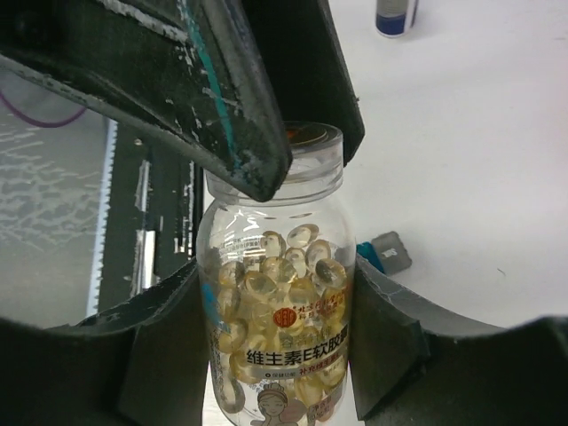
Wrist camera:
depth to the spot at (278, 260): 9 centimetres
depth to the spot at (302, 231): 9 centimetres
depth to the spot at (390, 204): 38 centimetres
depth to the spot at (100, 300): 40 centimetres
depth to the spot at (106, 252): 42 centimetres
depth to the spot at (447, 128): 39 centimetres
